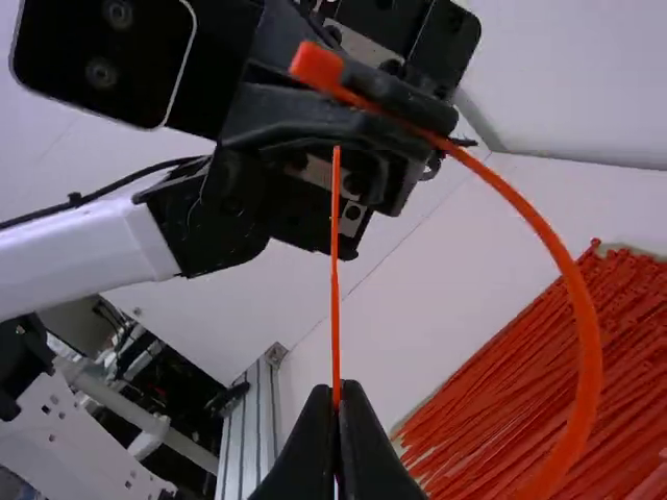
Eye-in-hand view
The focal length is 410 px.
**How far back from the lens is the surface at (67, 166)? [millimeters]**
724 millimeters or so.

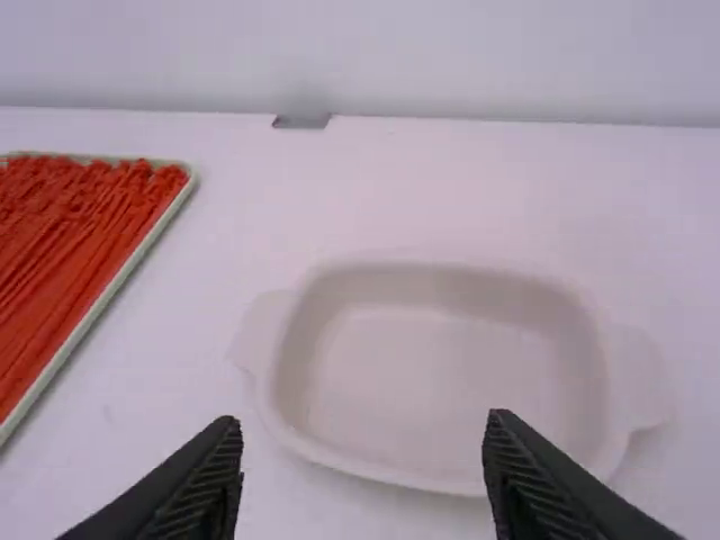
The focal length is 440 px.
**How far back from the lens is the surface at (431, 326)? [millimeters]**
306 millimeters or so.

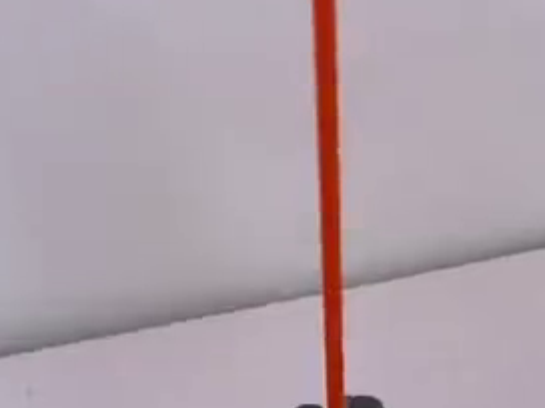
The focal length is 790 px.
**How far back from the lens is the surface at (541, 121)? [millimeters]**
596 millimeters or so.

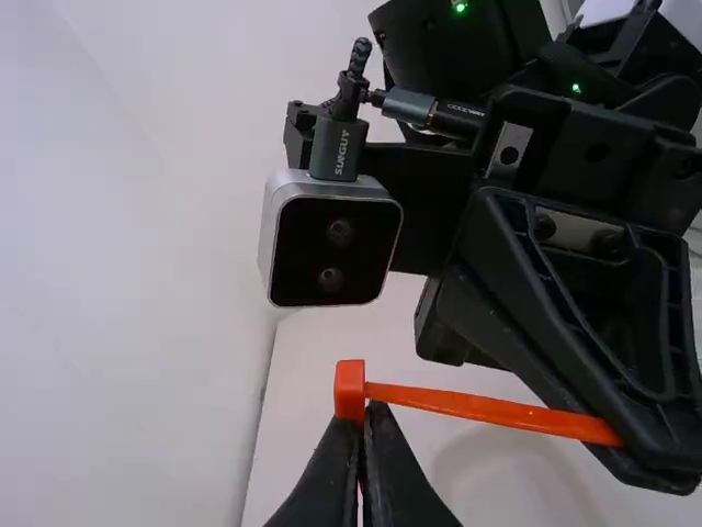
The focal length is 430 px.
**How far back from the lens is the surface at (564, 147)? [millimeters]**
132 millimeters or so.

